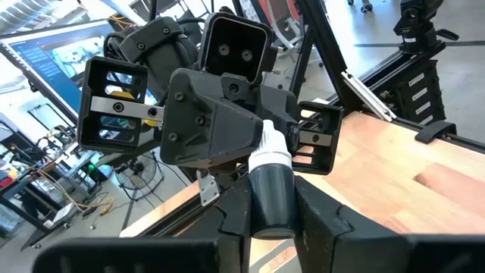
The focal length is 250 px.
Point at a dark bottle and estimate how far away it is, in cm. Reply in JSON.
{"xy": [270, 201], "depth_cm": 8.5}
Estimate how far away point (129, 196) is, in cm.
317.4
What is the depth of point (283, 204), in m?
0.09
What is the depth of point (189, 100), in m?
0.15
